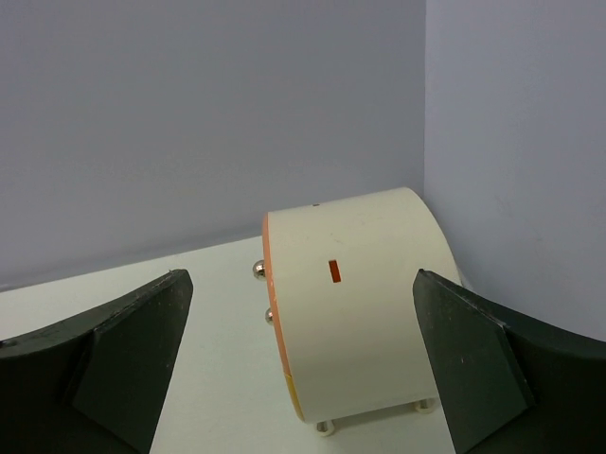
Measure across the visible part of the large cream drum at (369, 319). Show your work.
Actual span ≈ 21.6 cm
Endpoints: (347, 199), (386, 408)
Span in the image = √((386 - 347)² + (408 - 199)²) = 213 px
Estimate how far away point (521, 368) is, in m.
0.075
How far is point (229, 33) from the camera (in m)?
0.599
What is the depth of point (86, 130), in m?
0.662
